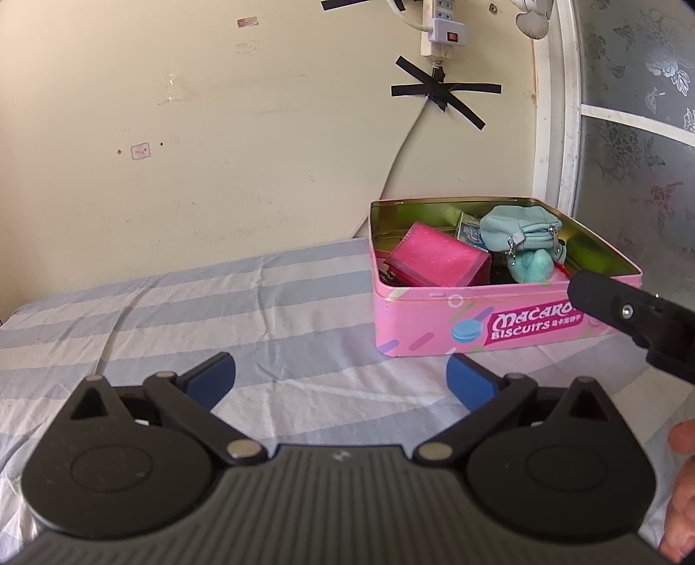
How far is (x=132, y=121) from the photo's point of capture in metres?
0.387

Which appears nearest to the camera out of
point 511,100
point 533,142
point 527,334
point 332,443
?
point 332,443

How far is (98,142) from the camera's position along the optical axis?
0.383 m

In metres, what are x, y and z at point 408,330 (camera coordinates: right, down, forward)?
(0.059, 0.043, 0.270)

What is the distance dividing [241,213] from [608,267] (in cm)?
54.3

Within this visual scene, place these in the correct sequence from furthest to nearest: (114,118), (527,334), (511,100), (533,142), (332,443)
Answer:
(533,142) > (511,100) > (114,118) > (527,334) > (332,443)

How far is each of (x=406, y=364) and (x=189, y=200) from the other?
0.413m

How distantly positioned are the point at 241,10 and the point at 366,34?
0.200m

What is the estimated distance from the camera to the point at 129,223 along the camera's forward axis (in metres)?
0.461

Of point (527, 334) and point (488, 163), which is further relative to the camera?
point (488, 163)

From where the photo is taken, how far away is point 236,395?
261mm

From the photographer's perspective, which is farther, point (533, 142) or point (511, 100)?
point (533, 142)

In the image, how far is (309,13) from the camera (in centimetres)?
37.3

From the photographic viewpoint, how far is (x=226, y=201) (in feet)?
1.609

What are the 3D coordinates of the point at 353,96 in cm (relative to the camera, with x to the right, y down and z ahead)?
(2.2, -28.9, 45.5)

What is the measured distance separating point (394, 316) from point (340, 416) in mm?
92

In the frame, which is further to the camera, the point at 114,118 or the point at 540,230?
the point at 114,118

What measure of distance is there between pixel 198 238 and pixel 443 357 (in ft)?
1.389

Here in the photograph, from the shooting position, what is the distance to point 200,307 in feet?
1.290

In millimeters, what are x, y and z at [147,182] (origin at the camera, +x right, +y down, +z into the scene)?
(-308, -157, 441)

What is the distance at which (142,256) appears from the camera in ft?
1.616

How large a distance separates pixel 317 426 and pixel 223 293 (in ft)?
0.854

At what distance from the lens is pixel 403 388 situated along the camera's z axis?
25.3 centimetres
